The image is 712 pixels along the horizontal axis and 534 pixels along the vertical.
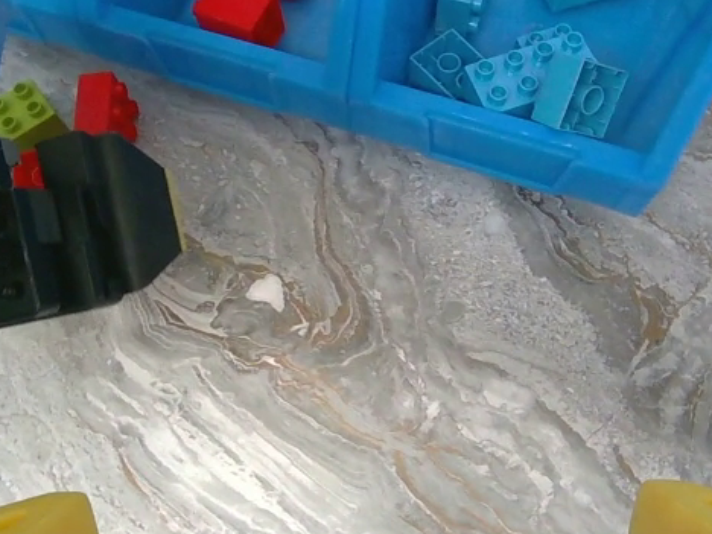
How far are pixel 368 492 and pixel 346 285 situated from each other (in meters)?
0.105

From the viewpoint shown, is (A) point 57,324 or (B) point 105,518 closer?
(B) point 105,518

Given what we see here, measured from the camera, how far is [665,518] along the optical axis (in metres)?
0.083

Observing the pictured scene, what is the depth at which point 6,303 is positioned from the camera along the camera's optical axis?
0.627ft

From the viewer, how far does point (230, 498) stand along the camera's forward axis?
0.279 metres

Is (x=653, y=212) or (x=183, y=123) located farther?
(x=183, y=123)

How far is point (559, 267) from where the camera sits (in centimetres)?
31.3

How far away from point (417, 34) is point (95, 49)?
18.1 cm

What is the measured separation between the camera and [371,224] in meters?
0.327

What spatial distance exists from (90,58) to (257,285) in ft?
0.628

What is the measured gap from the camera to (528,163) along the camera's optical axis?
28.8 cm

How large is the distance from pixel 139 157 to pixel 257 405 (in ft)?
0.435

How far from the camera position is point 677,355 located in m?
0.293

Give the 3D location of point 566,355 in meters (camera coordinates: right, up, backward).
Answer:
(0.106, -0.044, -0.296)

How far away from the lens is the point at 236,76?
0.312m

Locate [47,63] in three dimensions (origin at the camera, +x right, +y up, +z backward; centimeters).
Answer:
(-19.4, 12.9, -37.7)

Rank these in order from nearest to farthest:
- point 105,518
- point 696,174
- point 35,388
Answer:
point 105,518
point 35,388
point 696,174

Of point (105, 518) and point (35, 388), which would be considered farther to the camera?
point (35, 388)

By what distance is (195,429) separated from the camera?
291 millimetres

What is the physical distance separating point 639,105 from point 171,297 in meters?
0.267

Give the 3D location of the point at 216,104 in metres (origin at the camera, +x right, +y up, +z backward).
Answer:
(-0.083, 0.097, -0.359)

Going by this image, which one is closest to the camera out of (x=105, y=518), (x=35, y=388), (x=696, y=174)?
(x=105, y=518)

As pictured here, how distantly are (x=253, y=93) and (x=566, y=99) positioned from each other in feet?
0.521
